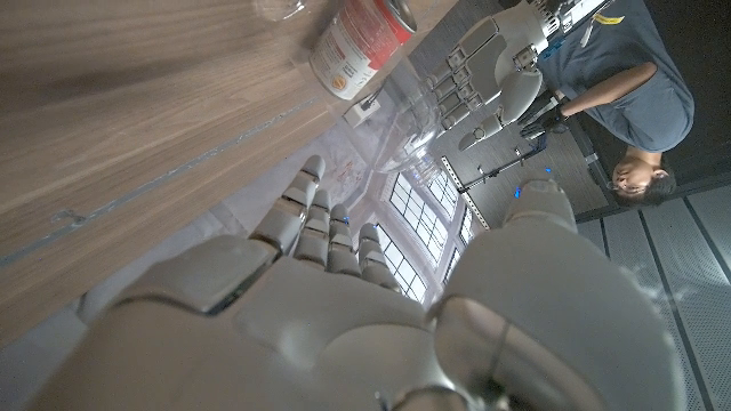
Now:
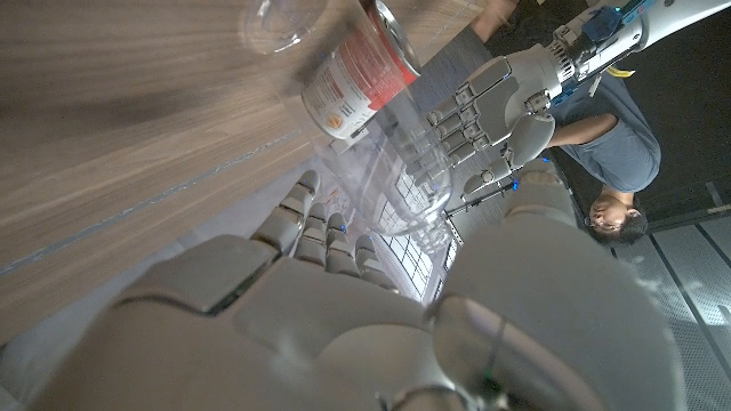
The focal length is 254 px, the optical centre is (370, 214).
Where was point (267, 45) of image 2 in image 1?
[277, 12]
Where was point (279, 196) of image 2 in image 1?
[295, 172]
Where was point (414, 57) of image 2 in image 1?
[409, 14]
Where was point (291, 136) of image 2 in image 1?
[304, 107]
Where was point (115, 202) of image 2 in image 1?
[163, 162]
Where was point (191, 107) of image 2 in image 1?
[218, 73]
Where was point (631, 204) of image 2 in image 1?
[658, 165]
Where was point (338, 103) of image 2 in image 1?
[341, 64]
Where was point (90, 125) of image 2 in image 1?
[148, 86]
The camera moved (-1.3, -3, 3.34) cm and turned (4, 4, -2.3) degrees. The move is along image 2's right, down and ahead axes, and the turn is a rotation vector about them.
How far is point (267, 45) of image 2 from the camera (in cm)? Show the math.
In image 1: (277, 12)
Lens distortion: small, but non-square pixels can throw off triangulation
Depth: about 16.8 cm
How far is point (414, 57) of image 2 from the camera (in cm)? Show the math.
In image 1: (409, 14)
Lens distortion: small, but non-square pixels can throw off triangulation
Depth: about 23.5 cm
